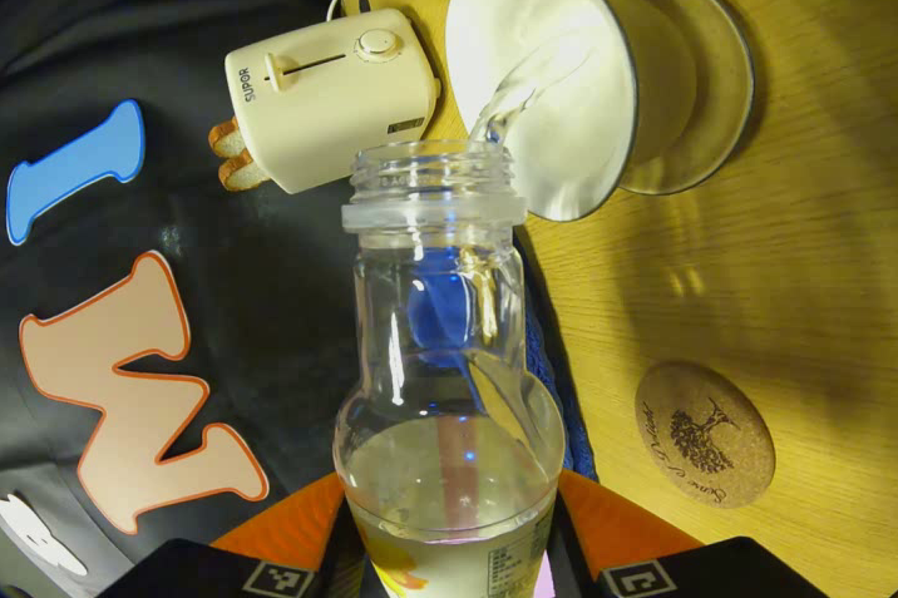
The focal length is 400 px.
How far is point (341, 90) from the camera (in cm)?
24.7
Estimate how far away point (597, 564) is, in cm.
7.6
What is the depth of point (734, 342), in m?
0.138
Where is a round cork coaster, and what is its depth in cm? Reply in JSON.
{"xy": [701, 426], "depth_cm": 17.1}
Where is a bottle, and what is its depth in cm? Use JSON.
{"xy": [450, 426], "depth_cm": 8.8}
